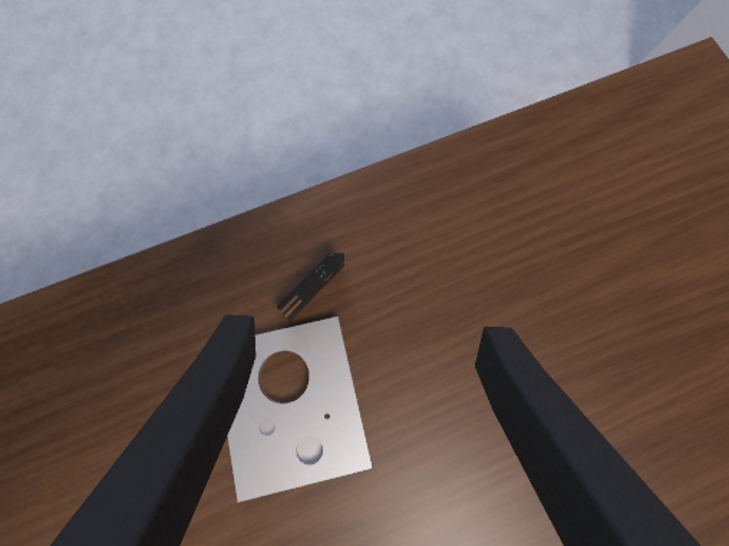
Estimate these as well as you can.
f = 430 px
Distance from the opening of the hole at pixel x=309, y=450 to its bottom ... 0.9 centimetres
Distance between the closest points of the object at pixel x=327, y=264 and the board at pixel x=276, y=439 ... 0.7 centimetres
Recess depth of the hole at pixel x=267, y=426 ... 0.4 centimetres
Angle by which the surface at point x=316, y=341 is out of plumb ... 90°
